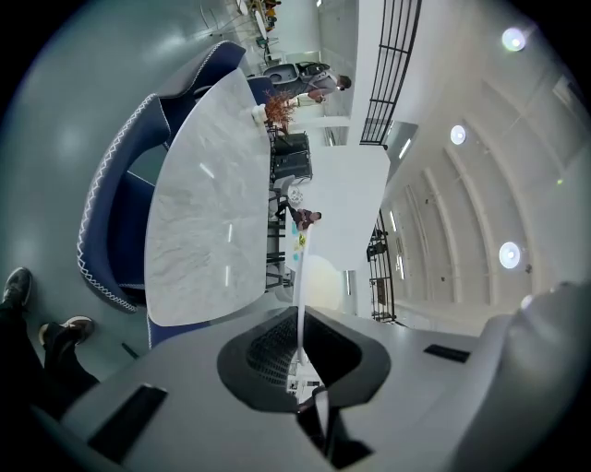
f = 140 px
**Question:** How much farther from the camera is pixel <363, 208> than pixel <175, 221> (metres)?
**Answer:** Along the optical axis, pixel <363, 208> is offset behind pixel <175, 221> by 3.090 m.

**Question:** Camera distance of pixel <232, 309> (metres)?
**Answer:** From the viewpoint of this photo, pixel <232, 309> is 0.427 m away.

**Question:** What's the spatial distance between pixel <232, 309> and pixel <388, 188> (metres)?
**Answer:** Taking depth into account, pixel <232, 309> and pixel <388, 188> are 7.613 m apart.

**Question:** Check if pixel <367, 182> is closer to camera than pixel <199, 310>. (yes/no)
**Answer:** no

